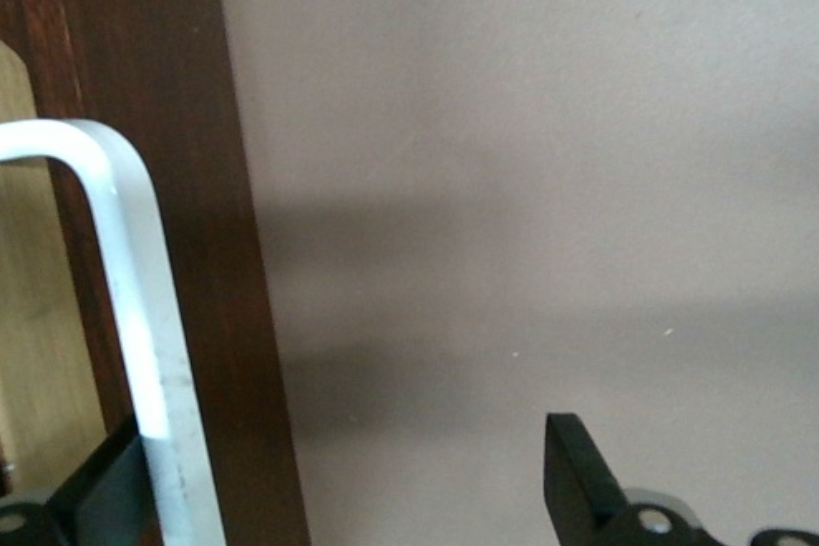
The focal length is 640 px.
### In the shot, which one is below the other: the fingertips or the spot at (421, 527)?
the spot at (421, 527)

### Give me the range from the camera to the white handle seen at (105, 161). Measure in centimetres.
12.9 centimeters

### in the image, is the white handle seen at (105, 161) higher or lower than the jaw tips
higher

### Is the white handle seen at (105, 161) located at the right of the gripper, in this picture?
nope

